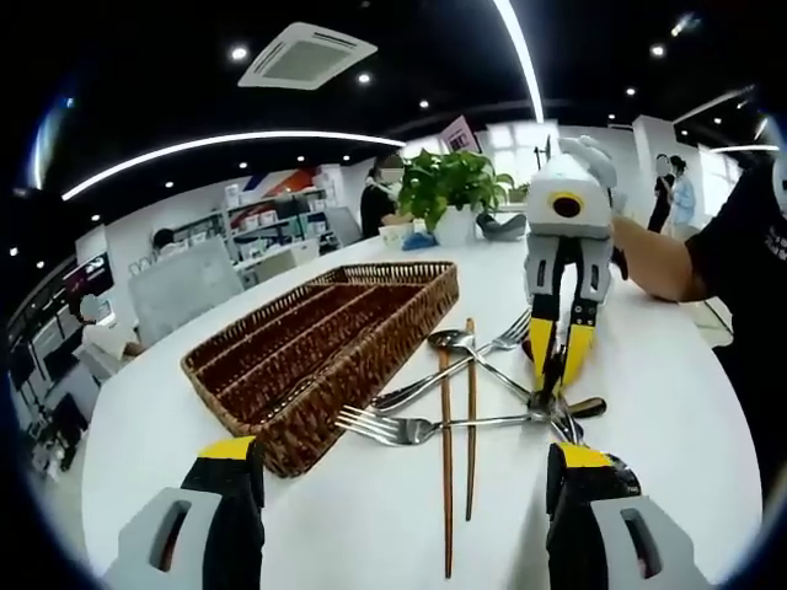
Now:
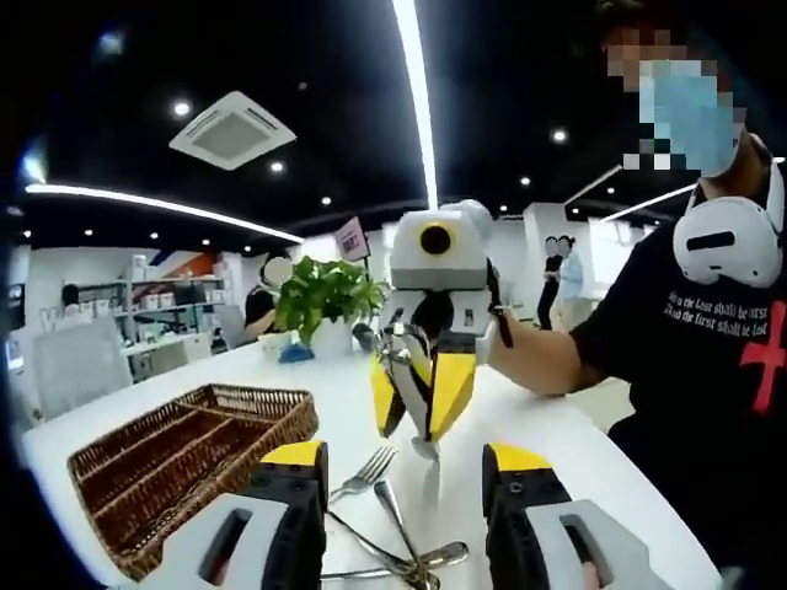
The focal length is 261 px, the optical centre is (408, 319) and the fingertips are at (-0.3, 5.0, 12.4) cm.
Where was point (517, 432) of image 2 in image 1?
[632, 326]
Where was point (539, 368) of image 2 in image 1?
[654, 271]
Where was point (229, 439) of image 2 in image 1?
[371, 307]
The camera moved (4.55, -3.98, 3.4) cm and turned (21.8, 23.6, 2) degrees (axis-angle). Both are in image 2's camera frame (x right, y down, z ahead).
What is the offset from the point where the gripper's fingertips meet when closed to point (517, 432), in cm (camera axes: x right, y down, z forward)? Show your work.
Match in image 1: (632, 326)
Lens distortion: too large to triangulate
Depth ≈ 27.7 cm
Right of the camera ≈ 13.3 cm
Down from the camera ≈ 13.8 cm
From the fingertips = (right, down, depth) - fingertips = (13.3, 13.8, 27.7) - (-0.3, 5.0, 12.4) = (13.6, 8.8, 15.3) cm
Would closing now pinch that exact spot? no
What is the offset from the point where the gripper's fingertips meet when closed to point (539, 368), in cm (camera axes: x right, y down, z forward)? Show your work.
Match in image 1: (654, 271)
Lens distortion: too large to triangulate
Depth ≈ 31.9 cm
Right of the camera ≈ 17.8 cm
Down from the camera ≈ 6.7 cm
From the fingertips = (right, down, depth) - fingertips = (17.8, 6.7, 31.9) - (-0.3, 5.0, 12.4) = (18.1, 1.7, 19.5) cm
Would closing now pinch that exact spot? no
